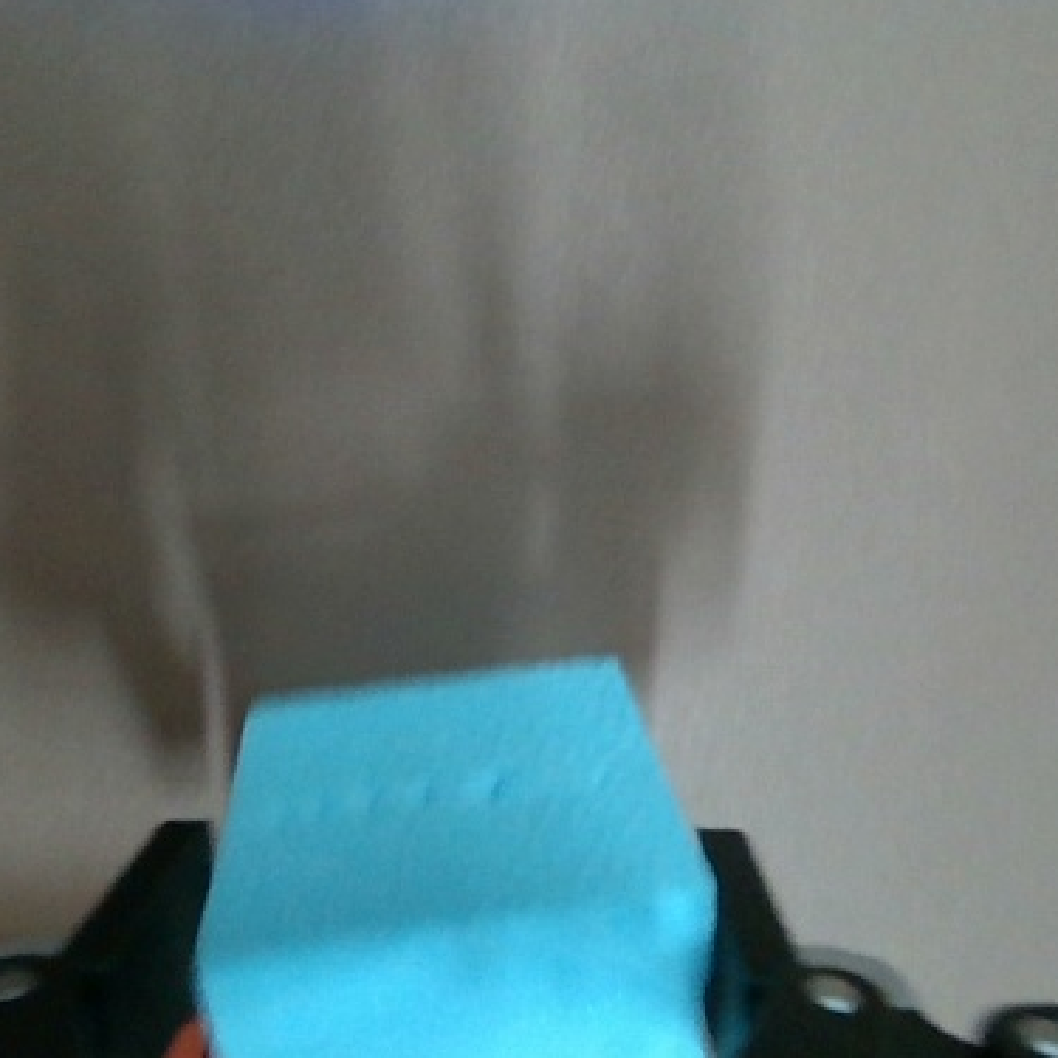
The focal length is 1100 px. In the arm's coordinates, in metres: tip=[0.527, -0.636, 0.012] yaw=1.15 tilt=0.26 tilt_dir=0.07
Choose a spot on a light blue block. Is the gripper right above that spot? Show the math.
Light blue block: pixel (461, 921)
Going straight down, the gripper lands at: (453, 907)
Error right in the picture ≈ -0.001 m
Error up in the picture ≈ 0.027 m
Picture right, in the arm's axes = (cos(yaw), sin(yaw)) = (cos(1.15), sin(1.15)) = (0.408, 0.913)
Picture up, in the arm's axes = (-sin(yaw), cos(yaw)) = (-0.913, 0.408)
Move = error right × picture right + error up × picture up = -0.001 × (0.408, 0.913) + 0.027 × (-0.913, 0.408) = (-0.025, 0.010) m
Target = tip + move = (0.527, -0.636) + (-0.025, 0.010) = (0.502, -0.626) m
Length of the move = √((-0.025)² + 0.010²) = 0.027 m
Lined up (within 0.02 m)? 0.027 ≥ 0.02, so no
